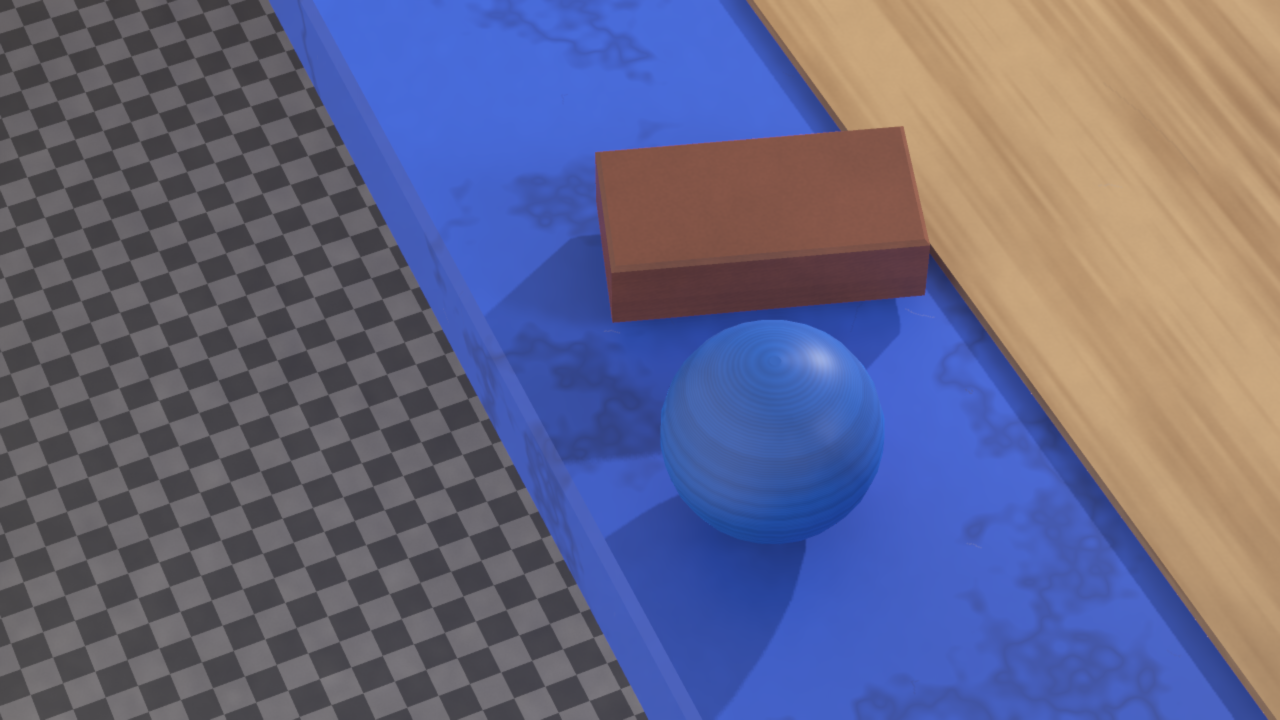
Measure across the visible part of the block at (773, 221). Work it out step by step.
Physical span ≈ 6.1 cm
Edges: (601, 237), (921, 209)
Apparent span = sqrt((921 - 601)^2 + (237 - 209)^2) = 321 px
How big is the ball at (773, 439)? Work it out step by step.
Physical span ≈ 3.9 cm
Edges: (773, 320), (773, 543)
Apparent span = 543 - 320 = 223 px
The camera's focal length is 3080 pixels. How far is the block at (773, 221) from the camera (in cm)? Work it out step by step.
Distance = focal length * physical span / apparent span = 3080 * 6.1 / 321 = 58.5 cm
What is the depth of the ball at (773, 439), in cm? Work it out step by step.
Distance = focal length * physical span / apparent span = 3080 * 3.9 / 223 = 53.9 cm
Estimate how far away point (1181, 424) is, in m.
0.569
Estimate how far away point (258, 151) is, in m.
1.620
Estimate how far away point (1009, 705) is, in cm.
53.4
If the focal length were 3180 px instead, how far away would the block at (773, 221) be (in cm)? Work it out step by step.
Distance = focal length * physical span / apparent span = 3180 * 6.1 / 321 = 60.4 cm
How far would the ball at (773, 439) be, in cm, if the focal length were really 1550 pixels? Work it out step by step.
Distance = focal length * physical span / apparent span = 1550 * 3.9 / 223 = 27.1 cm
